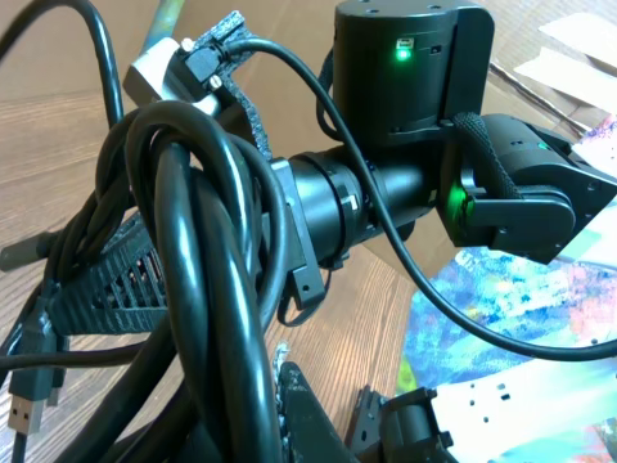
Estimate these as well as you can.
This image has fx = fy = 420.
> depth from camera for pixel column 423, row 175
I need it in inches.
It's 9.3 inches away.
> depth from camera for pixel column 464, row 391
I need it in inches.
It's 16.2 inches away.
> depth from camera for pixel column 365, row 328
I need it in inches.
It's 29.7 inches away.
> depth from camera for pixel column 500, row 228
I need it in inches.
It's 8.9 inches away.
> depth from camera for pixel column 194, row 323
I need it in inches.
It's 2.4 inches away.
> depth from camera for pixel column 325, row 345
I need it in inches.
It's 26.1 inches away.
